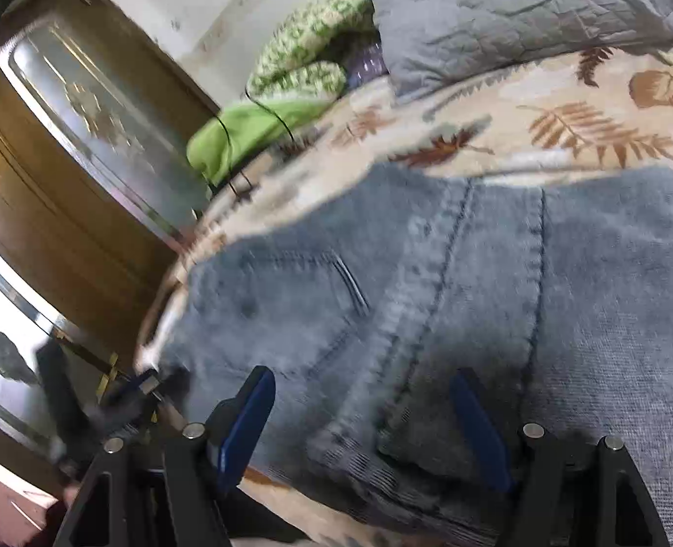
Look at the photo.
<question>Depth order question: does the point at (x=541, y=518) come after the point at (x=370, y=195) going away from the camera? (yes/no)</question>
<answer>no</answer>
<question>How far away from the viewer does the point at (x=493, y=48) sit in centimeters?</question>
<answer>30.9 centimeters</answer>
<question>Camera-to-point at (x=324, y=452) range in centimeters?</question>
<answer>11.4 centimeters</answer>
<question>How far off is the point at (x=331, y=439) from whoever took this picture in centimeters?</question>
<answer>11.9 centimeters</answer>
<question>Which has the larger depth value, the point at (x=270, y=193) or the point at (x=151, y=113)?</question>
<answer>the point at (x=151, y=113)</answer>
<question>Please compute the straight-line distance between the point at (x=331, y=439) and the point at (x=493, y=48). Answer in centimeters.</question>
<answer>50.6 centimeters</answer>
